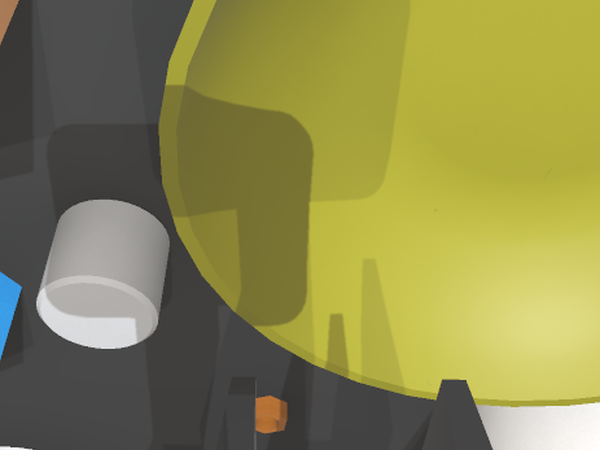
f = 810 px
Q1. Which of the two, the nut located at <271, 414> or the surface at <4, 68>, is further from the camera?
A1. nut located at <271, 414>

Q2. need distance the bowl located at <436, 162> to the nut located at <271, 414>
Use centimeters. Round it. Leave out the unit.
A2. 12

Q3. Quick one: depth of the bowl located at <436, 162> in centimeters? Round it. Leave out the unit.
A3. 19

